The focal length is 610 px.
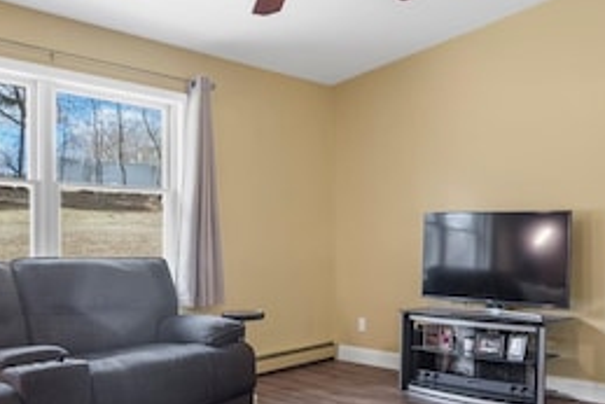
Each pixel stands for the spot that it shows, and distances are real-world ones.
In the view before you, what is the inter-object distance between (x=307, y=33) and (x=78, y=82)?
1623mm

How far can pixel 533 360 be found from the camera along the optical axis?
390 cm

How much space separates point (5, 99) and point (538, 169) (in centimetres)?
357

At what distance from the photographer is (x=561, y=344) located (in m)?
4.16

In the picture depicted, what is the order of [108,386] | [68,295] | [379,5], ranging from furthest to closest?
[379,5] > [68,295] > [108,386]

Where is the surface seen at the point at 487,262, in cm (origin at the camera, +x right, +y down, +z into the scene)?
(135, 45, 432)

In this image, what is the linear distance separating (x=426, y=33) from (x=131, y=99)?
2.26m

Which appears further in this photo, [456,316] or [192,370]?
[456,316]

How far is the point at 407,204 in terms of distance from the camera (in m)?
5.09

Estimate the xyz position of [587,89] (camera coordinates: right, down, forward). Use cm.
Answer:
(197, -76, 413)

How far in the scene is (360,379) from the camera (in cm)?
475

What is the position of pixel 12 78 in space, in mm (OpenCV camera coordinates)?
(-1758, -746, 3893)

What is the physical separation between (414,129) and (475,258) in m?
1.27

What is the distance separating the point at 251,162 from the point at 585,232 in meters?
2.58

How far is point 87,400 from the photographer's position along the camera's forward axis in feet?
9.36

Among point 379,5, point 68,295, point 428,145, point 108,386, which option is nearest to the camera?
point 108,386

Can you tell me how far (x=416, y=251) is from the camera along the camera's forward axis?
5002 millimetres

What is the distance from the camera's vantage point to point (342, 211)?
5.62m

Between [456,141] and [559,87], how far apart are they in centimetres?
87

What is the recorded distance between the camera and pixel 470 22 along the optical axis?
4.60m

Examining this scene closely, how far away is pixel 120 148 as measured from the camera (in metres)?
4.40

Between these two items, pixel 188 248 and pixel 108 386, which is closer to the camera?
pixel 108 386

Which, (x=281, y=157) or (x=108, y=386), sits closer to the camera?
(x=108, y=386)
